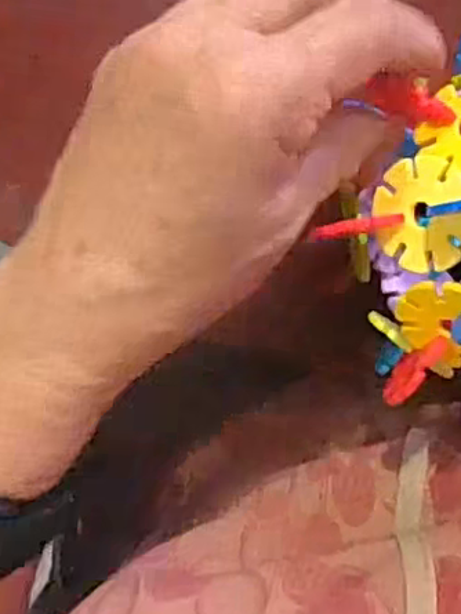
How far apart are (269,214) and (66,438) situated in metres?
0.077

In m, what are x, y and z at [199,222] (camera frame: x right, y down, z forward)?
(-0.007, -0.020, 0.187)

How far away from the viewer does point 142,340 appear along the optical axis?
19.9 centimetres

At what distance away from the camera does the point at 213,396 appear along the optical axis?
37.9 centimetres

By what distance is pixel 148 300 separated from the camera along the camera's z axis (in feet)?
0.635

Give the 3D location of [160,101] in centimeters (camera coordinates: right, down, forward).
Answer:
(-1.6, -4.8, 18.3)

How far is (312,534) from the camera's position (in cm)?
27.4

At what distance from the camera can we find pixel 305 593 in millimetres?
227

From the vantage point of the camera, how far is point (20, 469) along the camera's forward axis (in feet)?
0.683

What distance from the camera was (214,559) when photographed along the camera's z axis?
26.8 centimetres

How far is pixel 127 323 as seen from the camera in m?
0.196

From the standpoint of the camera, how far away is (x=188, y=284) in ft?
0.636

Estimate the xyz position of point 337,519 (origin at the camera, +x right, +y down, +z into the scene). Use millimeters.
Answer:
(35, 67, 275)
